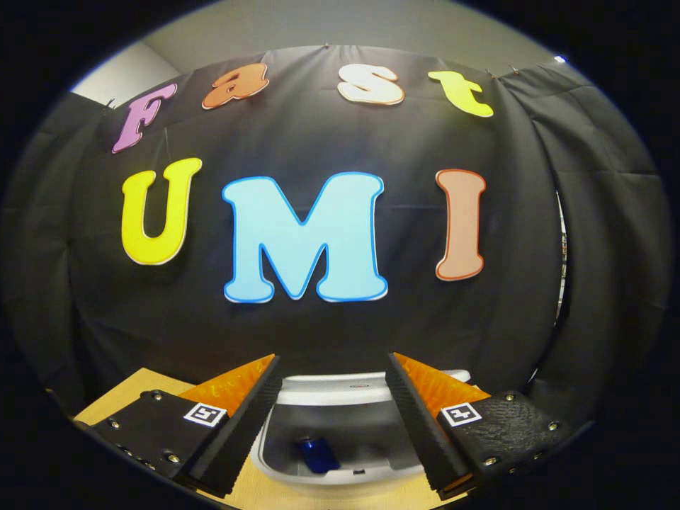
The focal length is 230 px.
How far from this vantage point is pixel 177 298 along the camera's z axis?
43.9 cm

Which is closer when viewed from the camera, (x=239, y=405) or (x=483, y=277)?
(x=239, y=405)

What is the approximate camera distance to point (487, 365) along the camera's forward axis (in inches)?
20.50

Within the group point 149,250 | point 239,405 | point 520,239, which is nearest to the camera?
point 239,405

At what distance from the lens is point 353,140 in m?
0.450

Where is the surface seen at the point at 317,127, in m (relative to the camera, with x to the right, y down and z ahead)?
(-0.050, -0.341, 0.446)

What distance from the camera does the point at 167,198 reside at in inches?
16.67

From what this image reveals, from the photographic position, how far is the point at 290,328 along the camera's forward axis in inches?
17.99

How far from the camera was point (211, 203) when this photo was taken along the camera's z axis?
17.16 inches

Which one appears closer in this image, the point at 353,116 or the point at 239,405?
the point at 239,405

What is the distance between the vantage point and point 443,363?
521mm

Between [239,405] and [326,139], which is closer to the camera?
[239,405]

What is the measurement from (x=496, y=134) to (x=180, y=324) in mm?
1086

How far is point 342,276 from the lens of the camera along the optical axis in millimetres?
448

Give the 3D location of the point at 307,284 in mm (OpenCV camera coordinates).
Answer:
(-65, 67, 446)

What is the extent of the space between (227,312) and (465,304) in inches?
23.23

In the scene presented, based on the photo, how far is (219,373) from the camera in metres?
0.458

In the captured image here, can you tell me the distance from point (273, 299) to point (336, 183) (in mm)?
308

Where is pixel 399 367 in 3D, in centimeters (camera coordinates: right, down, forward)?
(3.9, 8.3, 12.6)

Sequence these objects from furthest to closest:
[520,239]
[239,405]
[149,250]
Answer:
[520,239], [149,250], [239,405]

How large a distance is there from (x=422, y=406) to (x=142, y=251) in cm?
65.8

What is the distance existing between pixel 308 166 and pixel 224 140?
24.3cm

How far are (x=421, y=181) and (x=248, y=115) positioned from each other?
474 mm
